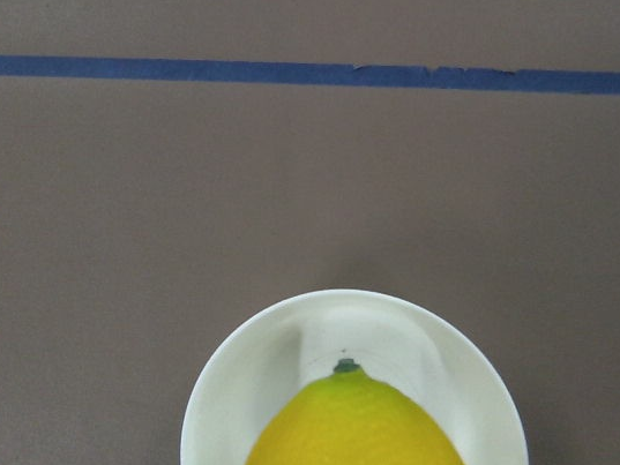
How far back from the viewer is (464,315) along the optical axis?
0.750 feet

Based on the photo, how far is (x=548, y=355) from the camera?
0.736ft

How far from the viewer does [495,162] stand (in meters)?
0.229

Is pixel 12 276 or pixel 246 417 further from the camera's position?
pixel 12 276

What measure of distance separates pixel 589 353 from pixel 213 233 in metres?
0.170

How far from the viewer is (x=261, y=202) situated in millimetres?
241

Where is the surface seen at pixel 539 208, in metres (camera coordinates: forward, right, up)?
(0.226, 0.098, 0.010)

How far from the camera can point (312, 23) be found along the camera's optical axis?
0.788 ft

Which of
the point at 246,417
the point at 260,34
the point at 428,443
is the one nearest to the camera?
the point at 428,443

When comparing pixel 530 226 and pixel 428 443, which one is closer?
pixel 428 443

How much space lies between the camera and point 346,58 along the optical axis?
0.238m

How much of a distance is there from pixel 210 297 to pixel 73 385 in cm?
7.8

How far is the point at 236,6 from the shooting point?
0.802 feet

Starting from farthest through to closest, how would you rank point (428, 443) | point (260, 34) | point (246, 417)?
point (260, 34) → point (246, 417) → point (428, 443)

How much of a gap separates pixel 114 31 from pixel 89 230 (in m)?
0.094

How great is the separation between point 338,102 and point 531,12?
0.299 ft

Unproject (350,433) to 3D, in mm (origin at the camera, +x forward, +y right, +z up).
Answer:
(172, 13, -64)

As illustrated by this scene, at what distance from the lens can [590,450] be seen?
0.222 m

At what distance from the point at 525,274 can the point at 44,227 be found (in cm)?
21.9

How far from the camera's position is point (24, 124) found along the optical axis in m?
0.255

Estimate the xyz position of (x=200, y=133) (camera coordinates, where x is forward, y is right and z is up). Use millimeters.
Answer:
(245, -50, 45)
